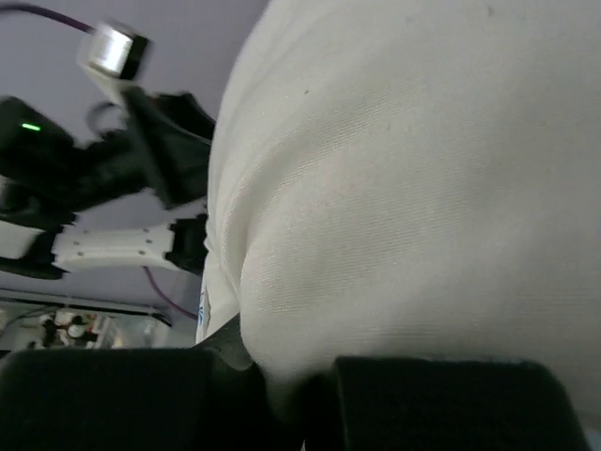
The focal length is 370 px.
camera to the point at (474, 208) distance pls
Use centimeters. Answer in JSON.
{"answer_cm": 6.5}
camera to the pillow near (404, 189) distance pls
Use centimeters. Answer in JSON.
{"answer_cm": 6.9}
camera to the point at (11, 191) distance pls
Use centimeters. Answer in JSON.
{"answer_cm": 34.5}
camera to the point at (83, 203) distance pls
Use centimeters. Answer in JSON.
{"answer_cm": 35.8}
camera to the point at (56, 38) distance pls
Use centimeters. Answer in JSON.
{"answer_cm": 66.7}
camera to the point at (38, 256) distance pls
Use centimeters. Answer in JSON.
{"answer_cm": 53.6}
